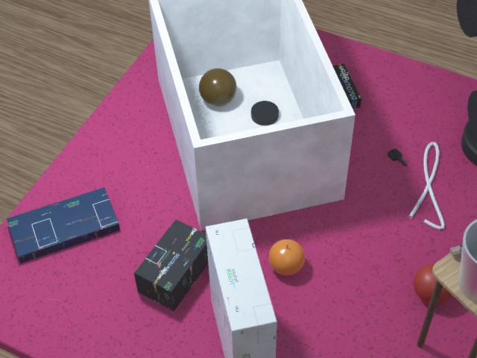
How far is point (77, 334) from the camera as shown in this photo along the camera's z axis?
1.365 m

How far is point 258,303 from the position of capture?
1154mm

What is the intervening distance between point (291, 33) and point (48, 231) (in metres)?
0.569

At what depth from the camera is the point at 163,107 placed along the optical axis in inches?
65.67

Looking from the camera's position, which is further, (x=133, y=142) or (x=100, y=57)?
(x=100, y=57)

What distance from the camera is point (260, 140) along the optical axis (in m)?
1.340

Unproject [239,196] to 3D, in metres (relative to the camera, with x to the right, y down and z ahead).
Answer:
(0.002, 0.029, 1.438)

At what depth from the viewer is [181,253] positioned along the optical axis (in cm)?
138.6

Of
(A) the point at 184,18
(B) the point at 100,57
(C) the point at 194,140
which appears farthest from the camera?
(B) the point at 100,57

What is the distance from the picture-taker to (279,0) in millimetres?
1619

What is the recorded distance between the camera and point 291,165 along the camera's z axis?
1.410 meters

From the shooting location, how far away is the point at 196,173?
136.2cm

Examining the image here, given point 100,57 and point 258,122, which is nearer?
point 258,122

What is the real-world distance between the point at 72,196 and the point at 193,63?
364mm

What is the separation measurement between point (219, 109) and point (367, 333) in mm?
541

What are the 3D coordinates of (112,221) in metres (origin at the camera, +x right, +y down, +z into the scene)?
(-0.217, 0.072, 1.475)

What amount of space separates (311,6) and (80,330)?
197.3cm
